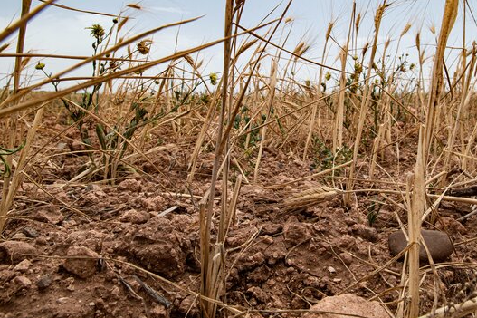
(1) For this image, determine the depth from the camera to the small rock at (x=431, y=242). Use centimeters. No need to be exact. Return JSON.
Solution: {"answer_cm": 38}
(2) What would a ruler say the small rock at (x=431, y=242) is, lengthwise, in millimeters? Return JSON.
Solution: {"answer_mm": 50}
